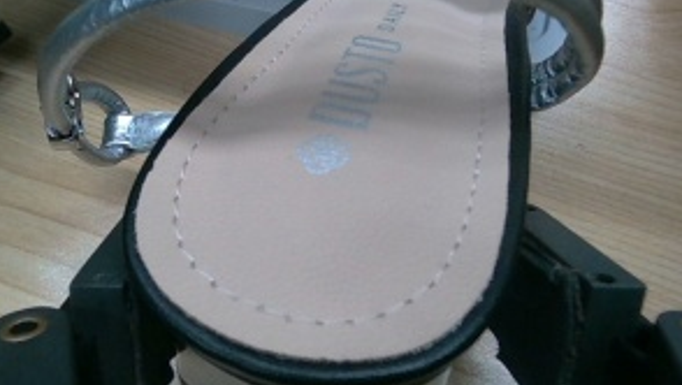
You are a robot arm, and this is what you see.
the surface at (x=256, y=263) → the surface at (x=653, y=240) length ... 0.114 m.
shallower of the surface at (x=381, y=244) and the surface at (x=653, y=240) ... The surface at (x=381, y=244).
the surface at (x=627, y=228) distance to camera ... 0.138 m.
the surface at (x=70, y=161) depth value ... 0.142 m.
the surface at (x=288, y=300) depth from viewpoint ... 0.061 m.
the surface at (x=256, y=263) depth ... 0.065 m.
